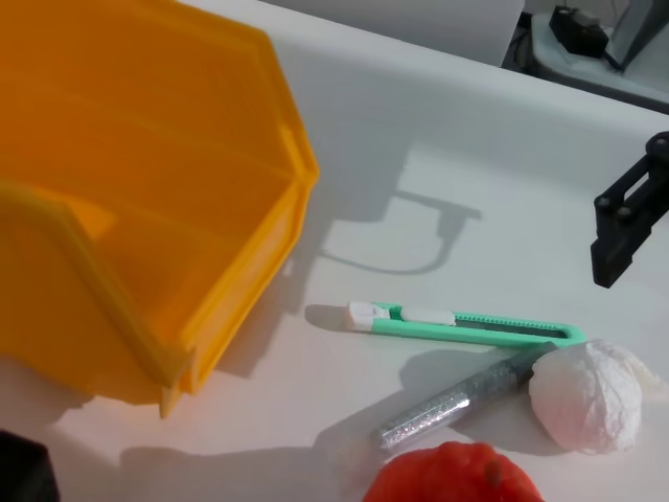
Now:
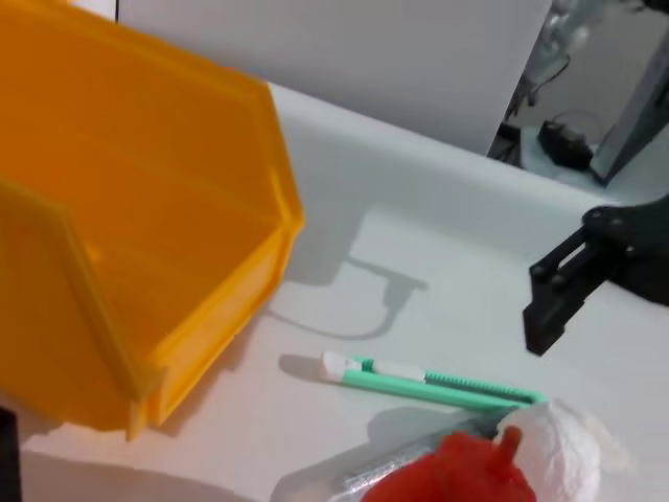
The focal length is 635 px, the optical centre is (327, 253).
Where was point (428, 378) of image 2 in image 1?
[458, 319]
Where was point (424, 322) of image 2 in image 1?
[450, 258]
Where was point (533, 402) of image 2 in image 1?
[568, 337]
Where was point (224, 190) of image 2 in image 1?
[233, 141]
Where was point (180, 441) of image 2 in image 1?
[214, 407]
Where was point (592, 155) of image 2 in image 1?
[607, 40]
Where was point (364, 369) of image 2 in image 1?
[392, 317]
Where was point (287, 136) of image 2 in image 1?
[291, 60]
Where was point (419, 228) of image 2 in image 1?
[438, 154]
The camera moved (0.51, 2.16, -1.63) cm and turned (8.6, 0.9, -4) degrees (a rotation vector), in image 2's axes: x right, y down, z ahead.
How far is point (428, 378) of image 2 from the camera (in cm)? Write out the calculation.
In image 1: (458, 319)
Lens distortion: small
Corrected for the turn = (458, 319) rotated by (-8.6, -0.9, 4) degrees = (443, 426)
Disparity in y = 426 - 378 = 48 px
Pixels from centre = 426 - 253 = 173 px
Depth = (focal length * move down - pixels from centre * move ahead) / disparity = (635 * 2.16 - 173 * (-1.63)) / 48 = (1371.6 - (-281.99)) / 48 = 1653.59 / 48 = 34.4 cm
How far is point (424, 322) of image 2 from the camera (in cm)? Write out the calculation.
In image 1: (450, 258)
Lens distortion: small
Corrected for the turn = (450, 258) rotated by (-8.6, -0.9, 4) degrees = (437, 362)
Disparity in y = 362 - 322 = 40 px
Pixels from centre = 362 - 253 = 109 px
Depth = (focal length * move down - pixels from centre * move ahead) / disparity = (635 * 2.16 - 109 * (-1.63)) / 40 = (1371.6 - (-177.67)) / 40 = 1549.27 / 40 = 38.7 cm
